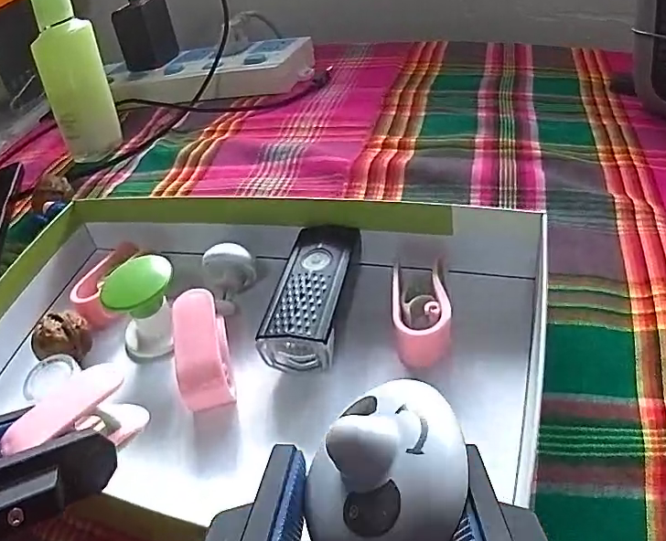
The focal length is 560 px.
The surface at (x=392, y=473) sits 9.6 cm from the camera.
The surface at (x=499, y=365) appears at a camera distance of 19.8 cm.
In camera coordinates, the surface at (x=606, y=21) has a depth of 48.7 cm.
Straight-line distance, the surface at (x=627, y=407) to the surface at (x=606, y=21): 47.0 cm.
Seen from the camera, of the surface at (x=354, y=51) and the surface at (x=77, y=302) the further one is the surface at (x=354, y=51).
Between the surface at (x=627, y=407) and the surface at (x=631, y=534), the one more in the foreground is the surface at (x=631, y=534).
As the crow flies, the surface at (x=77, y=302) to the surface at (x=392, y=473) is 19.7 cm.
